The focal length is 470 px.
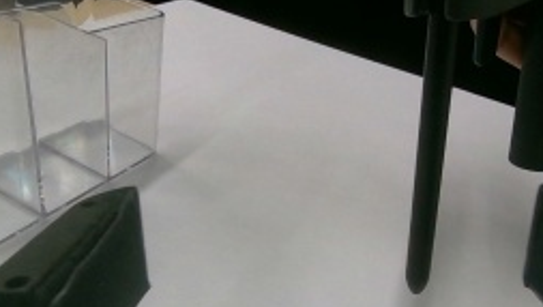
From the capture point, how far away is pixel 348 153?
0.329 metres

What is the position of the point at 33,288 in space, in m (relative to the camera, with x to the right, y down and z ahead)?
(-0.032, 0.018, 0.063)

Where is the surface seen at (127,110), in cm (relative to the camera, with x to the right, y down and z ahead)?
(-7.5, -2.2, 24.8)

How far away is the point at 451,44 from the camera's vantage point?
112mm

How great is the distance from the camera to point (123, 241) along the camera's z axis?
8.8cm

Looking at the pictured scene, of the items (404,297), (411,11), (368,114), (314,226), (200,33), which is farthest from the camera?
(200,33)

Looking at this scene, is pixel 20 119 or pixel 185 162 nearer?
pixel 20 119

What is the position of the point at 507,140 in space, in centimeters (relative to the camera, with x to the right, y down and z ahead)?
(20.3, -1.1, 39.3)

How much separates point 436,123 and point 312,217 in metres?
0.149

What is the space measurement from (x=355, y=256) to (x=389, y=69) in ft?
0.998

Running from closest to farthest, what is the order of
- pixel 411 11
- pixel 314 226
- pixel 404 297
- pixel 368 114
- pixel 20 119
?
pixel 411 11 → pixel 20 119 → pixel 404 297 → pixel 314 226 → pixel 368 114

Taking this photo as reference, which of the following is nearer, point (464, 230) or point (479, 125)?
point (464, 230)

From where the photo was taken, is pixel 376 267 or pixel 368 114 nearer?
pixel 376 267

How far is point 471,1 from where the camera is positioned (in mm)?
104

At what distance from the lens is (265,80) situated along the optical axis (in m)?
0.412

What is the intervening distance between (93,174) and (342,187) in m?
0.145

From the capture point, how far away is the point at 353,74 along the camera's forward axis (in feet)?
1.521

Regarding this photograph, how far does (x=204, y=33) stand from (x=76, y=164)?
0.286m

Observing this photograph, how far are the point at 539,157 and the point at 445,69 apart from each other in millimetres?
119

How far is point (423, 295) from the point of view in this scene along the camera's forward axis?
223mm

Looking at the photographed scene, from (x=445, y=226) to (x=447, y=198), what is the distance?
32 millimetres

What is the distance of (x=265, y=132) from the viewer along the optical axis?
0.334m

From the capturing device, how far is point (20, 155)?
200mm
